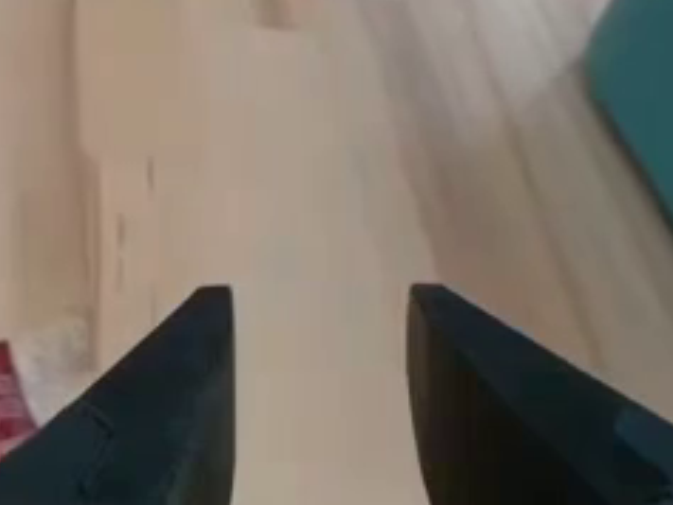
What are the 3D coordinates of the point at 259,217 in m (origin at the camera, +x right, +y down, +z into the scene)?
(-0.025, -0.011, 0.286)

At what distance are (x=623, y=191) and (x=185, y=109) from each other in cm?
17.0

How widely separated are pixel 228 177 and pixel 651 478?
0.233 metres

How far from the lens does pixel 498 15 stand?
389 mm

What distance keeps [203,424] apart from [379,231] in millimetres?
230

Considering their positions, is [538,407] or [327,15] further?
[327,15]

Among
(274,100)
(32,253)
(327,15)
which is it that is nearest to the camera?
(32,253)

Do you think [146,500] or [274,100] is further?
[274,100]

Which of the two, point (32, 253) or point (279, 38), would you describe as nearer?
point (32, 253)

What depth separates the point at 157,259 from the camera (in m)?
0.263

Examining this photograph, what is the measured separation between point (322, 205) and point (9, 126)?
0.101 metres

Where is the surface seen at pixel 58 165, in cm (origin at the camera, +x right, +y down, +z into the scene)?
(-8.3, -2.6, 26.6)

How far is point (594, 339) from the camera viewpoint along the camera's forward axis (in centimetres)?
31.2

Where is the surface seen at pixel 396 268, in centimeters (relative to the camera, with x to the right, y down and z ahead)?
(1.8, 0.4, 29.6)

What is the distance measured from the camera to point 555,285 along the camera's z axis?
31.8 centimetres

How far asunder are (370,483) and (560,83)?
7.85 inches

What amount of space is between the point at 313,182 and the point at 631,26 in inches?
5.41

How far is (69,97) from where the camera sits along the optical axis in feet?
0.923

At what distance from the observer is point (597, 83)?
0.370 m

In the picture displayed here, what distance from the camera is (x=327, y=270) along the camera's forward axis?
0.933ft

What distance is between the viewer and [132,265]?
0.259 meters

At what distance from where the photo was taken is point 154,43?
0.307m

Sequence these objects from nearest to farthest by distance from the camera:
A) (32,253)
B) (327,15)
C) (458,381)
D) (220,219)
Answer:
(458,381) → (32,253) → (220,219) → (327,15)
